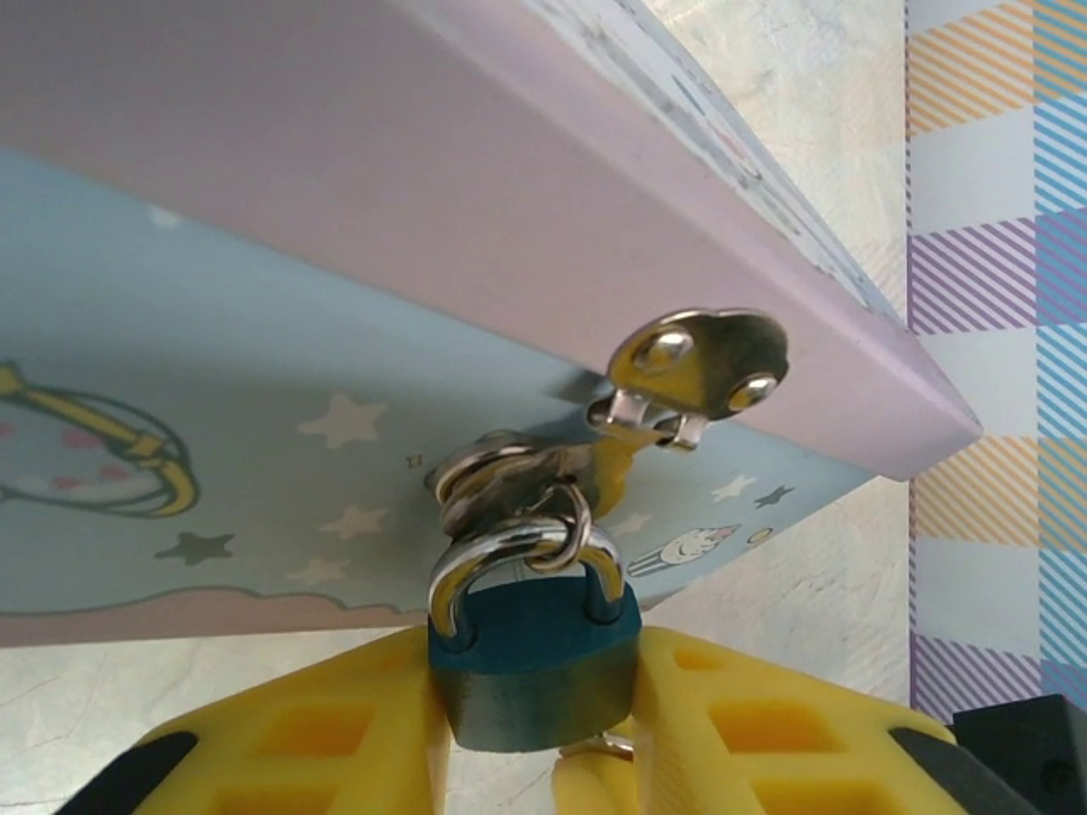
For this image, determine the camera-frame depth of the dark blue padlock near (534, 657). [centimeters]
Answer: 7.5 centimeters
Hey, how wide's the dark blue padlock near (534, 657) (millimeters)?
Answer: 24 millimeters
